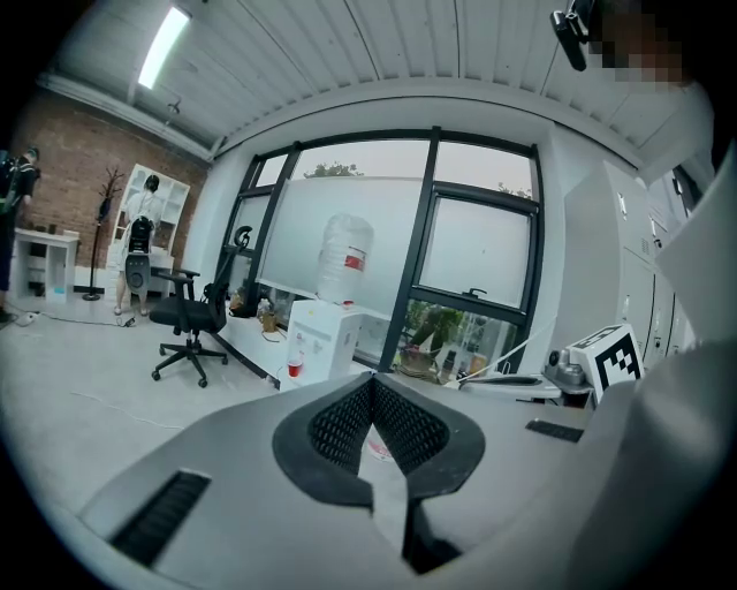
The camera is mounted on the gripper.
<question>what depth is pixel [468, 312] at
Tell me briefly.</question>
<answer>From the viewpoint of this photo, pixel [468, 312] is 3.9 ft away.</answer>
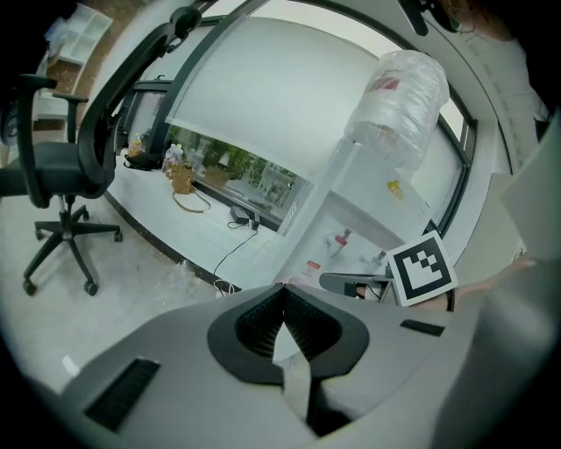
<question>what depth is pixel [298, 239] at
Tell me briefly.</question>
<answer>From the viewpoint of this photo, pixel [298, 239] is 0.9 ft away.</answer>
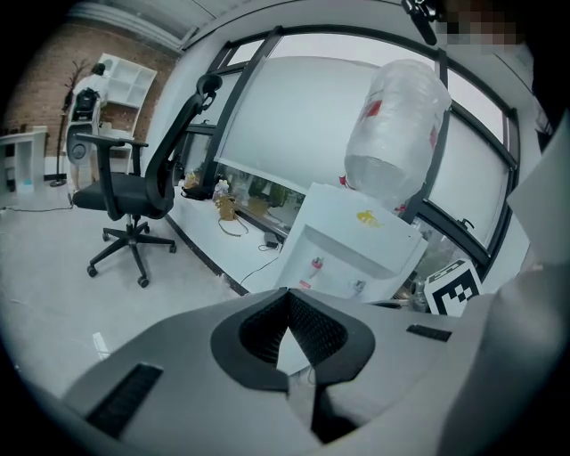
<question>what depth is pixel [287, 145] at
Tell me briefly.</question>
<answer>From the viewpoint of this photo, pixel [287, 145] is 3.1 ft away.</answer>
